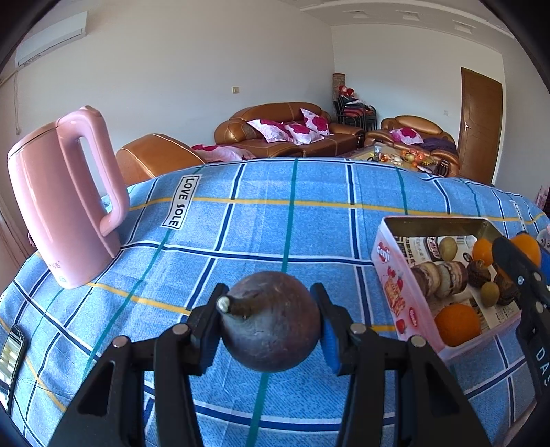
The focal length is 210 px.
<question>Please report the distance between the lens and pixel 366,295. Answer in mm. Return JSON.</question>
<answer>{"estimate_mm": 171}</answer>
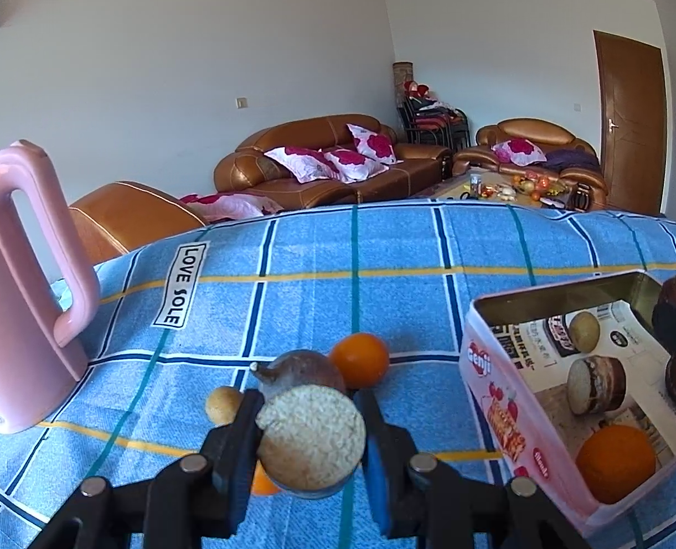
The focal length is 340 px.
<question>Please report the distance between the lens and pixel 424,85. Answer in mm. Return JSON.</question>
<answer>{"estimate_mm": 3535}</answer>
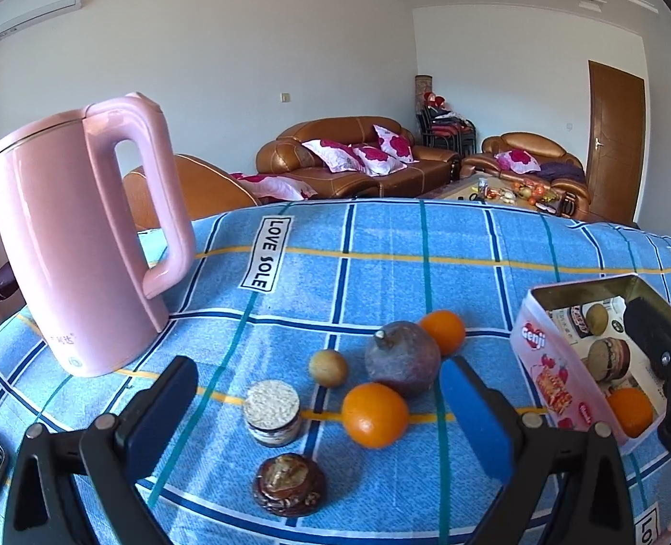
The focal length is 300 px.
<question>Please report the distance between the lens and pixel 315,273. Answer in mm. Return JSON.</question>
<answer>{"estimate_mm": 267}</answer>
